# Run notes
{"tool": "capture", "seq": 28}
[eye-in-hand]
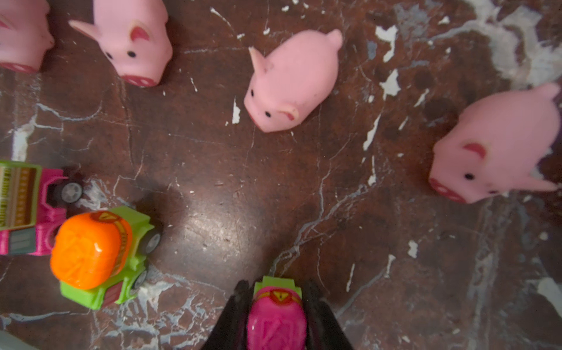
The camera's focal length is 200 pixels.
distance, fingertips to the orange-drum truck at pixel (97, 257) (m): 0.077
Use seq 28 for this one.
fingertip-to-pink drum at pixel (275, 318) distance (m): 0.020
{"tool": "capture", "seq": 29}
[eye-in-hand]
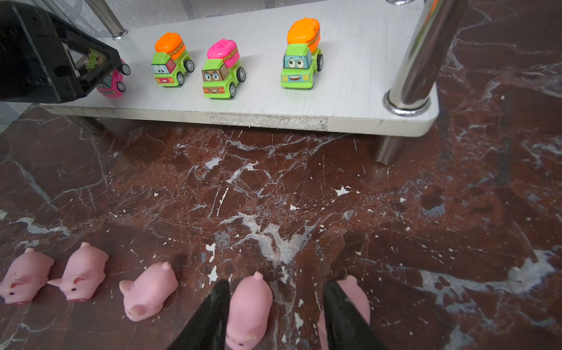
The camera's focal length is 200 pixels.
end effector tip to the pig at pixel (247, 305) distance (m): 0.063
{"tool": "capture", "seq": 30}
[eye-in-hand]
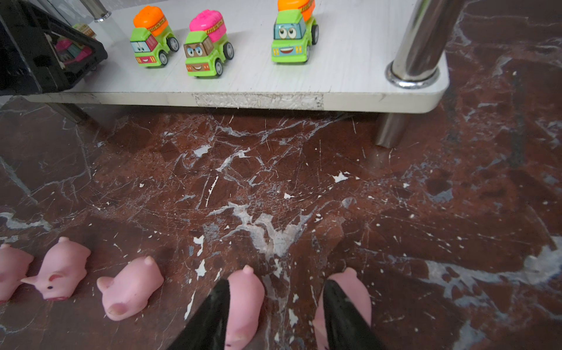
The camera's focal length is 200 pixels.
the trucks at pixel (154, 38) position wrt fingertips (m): 0.116 to the left, 0.114 up, 0.175 forward
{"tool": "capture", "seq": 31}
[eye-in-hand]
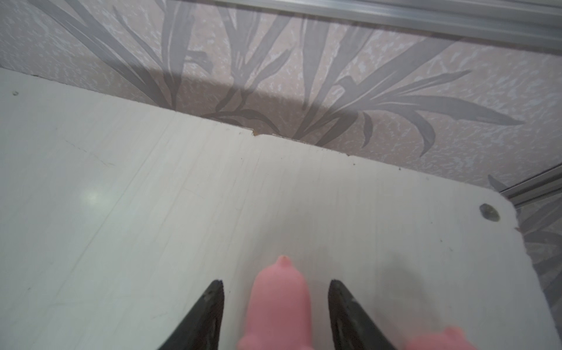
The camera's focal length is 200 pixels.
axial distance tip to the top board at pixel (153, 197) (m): 0.053
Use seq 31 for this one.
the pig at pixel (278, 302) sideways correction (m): 0.003 to the right
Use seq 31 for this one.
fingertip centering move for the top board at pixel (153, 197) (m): 0.080 to the left, 0.016 up
